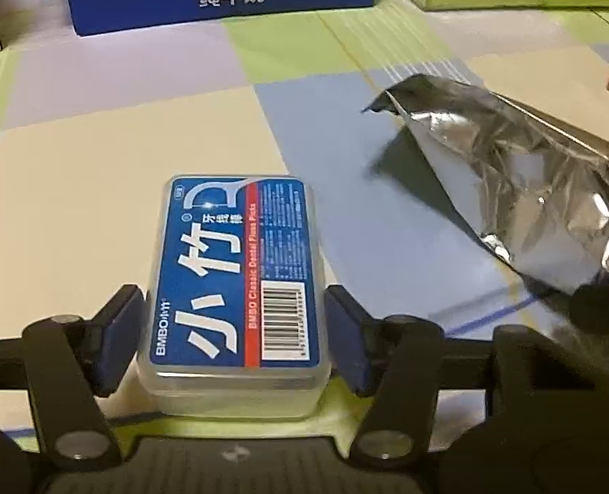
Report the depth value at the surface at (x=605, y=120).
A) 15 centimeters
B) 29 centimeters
B)
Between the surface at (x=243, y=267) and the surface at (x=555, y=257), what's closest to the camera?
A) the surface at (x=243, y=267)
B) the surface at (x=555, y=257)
A)
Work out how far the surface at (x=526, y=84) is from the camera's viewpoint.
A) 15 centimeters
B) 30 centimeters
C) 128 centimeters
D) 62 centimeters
B)
